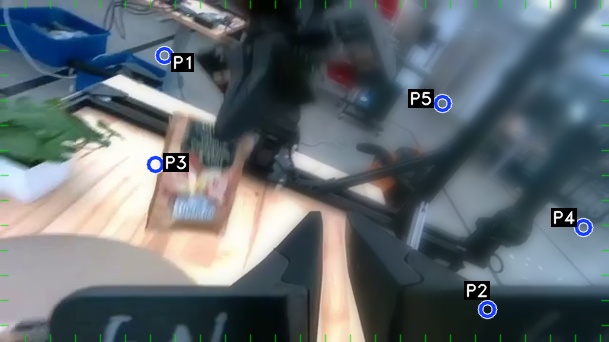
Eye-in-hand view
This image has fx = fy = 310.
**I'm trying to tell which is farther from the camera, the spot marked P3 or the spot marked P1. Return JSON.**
{"estimate": "spot marked P1"}

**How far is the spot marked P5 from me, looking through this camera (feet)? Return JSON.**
{"estimate_ft": 16.3}

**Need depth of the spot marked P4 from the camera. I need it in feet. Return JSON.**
{"estimate_ft": 16.1}

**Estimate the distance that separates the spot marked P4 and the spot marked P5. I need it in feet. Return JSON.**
{"estimate_ft": 10.0}

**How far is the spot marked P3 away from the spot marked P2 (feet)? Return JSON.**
{"estimate_ft": 2.0}

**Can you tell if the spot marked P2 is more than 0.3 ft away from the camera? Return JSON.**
{"estimate": false}

